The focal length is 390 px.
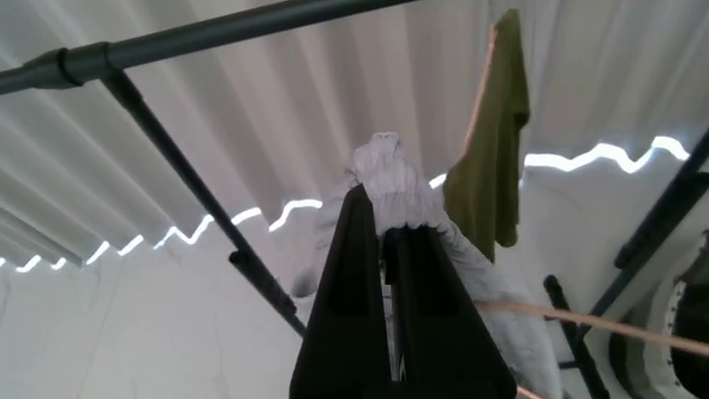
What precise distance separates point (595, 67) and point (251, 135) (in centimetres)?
110.4

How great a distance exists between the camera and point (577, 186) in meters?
1.469

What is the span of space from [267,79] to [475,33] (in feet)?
1.977

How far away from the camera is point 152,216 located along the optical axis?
1.569m

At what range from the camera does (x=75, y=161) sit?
129.8 cm

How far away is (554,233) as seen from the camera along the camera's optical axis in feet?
4.502

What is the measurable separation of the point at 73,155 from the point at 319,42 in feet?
2.997

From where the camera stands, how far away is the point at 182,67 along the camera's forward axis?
1.060 metres

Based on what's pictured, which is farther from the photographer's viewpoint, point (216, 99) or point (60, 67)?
point (216, 99)

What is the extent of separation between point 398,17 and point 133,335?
1.453 metres

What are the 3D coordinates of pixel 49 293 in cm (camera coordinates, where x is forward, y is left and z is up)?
(165.8, 133.6, -41.5)

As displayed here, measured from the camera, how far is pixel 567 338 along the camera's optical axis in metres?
1.168

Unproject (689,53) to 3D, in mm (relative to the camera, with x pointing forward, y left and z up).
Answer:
(1162, -971, 424)

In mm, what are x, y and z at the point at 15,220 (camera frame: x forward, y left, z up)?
(1489, 1338, -83)

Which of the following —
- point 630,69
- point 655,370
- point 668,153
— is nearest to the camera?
point 655,370

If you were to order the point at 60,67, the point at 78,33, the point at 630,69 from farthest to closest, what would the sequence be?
the point at 630,69
the point at 78,33
the point at 60,67

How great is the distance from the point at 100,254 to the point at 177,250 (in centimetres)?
38.9

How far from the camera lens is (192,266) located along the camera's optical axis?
1.608m

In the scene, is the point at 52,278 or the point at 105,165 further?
the point at 52,278

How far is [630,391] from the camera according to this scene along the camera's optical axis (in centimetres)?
102.1

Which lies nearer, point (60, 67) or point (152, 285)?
point (60, 67)

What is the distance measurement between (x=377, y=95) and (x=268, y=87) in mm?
338

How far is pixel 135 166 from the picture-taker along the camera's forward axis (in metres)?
1.360
